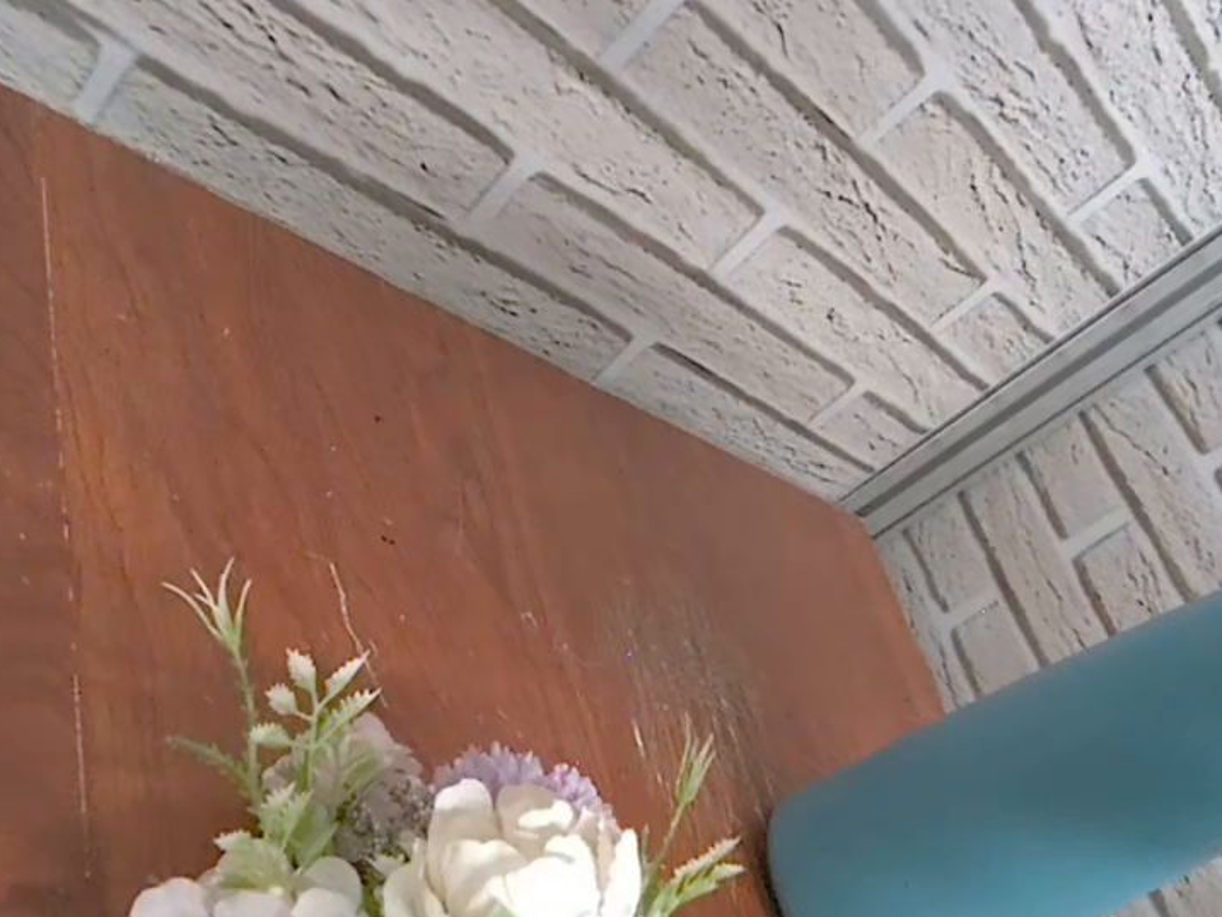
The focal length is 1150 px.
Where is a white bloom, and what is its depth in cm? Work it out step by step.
Location: (521, 854)
Edge pixels: (391, 869), (641, 895)
Span in the image = sqrt((641 - 391)^2 + (895 - 869)^2) = 251 px
True span ≈ 5.2 cm
Distance from the camera = focal length * true span / span in the image = 1150 * 5.2 / 251 = 23.8 cm
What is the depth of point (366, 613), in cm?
39.6
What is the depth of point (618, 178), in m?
0.55
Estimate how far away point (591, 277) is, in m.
0.59
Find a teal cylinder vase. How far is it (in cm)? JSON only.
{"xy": [1101, 776], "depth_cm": 41.1}
